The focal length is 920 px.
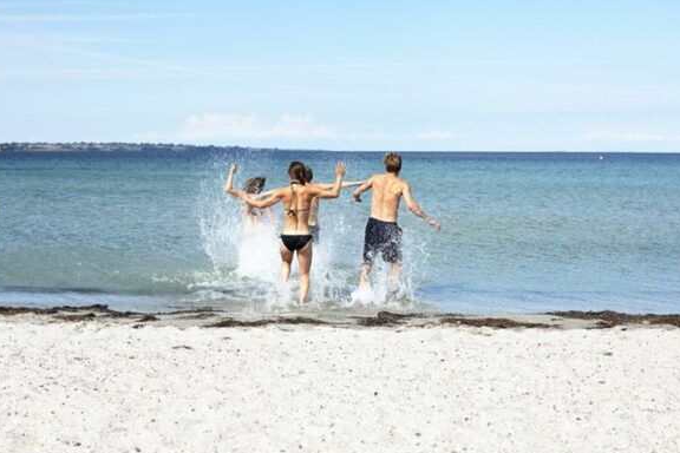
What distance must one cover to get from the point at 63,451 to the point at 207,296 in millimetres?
7463

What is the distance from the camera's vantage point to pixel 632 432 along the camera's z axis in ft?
19.8

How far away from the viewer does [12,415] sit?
19.7 feet

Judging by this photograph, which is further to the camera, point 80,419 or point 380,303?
point 380,303

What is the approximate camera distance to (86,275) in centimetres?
1494

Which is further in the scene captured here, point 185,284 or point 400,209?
point 400,209

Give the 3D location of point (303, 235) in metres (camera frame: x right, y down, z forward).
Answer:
(-0.45, 0.11, 11.44)

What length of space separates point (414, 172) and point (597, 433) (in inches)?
2664

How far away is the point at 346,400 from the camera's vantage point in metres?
6.61

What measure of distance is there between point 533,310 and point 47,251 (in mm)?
10016

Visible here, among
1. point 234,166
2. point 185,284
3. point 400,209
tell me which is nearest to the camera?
point 234,166

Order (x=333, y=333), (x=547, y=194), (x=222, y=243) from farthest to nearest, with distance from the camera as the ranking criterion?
(x=547, y=194), (x=222, y=243), (x=333, y=333)

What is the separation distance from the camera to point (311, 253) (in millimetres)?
11715

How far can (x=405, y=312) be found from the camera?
38.1 feet

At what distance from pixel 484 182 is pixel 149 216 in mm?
31325

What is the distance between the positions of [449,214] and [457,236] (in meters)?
6.89

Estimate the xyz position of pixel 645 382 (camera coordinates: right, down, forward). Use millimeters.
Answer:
(2425, 1243, 7342)

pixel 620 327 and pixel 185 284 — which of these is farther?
pixel 185 284

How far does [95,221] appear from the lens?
25305 mm

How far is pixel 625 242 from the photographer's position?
20913mm

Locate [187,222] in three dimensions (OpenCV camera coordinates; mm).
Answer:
(-4105, -110, 24799)

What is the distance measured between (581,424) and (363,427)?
149cm

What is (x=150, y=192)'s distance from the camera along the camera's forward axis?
4001 centimetres
